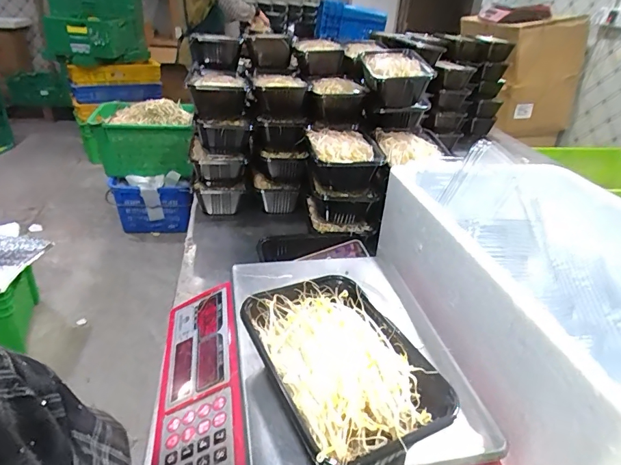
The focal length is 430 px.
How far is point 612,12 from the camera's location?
6.425 ft

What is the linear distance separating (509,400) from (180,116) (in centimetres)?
232.1

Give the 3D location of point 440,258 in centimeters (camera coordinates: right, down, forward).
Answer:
(16.0, 3.3, 52.8)

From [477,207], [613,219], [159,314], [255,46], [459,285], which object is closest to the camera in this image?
[459,285]

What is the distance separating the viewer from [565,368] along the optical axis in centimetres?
33.9

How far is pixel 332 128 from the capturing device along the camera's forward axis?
866 millimetres

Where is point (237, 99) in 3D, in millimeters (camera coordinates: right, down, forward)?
(-143, -260, 837)

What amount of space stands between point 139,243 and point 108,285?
349 mm

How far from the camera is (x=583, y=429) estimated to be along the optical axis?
32.0 centimetres

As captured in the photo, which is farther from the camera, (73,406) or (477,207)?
(477,207)

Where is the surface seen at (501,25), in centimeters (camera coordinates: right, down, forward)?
(103.4, -111.9, 231.1)

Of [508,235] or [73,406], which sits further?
[508,235]

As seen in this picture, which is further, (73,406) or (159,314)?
(159,314)

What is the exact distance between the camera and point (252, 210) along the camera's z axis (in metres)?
0.92

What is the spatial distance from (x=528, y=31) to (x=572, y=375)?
7.392 ft

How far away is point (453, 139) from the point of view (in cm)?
140.1

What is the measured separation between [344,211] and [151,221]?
1.78 metres

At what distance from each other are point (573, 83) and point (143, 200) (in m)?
2.34

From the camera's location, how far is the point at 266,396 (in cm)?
38.9

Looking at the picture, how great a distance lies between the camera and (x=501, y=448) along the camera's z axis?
36.4 centimetres

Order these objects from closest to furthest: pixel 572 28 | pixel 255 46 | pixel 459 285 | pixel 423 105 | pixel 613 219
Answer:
pixel 459 285 → pixel 613 219 → pixel 423 105 → pixel 255 46 → pixel 572 28

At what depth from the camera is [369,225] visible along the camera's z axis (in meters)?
0.80

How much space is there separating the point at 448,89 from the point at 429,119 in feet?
0.35
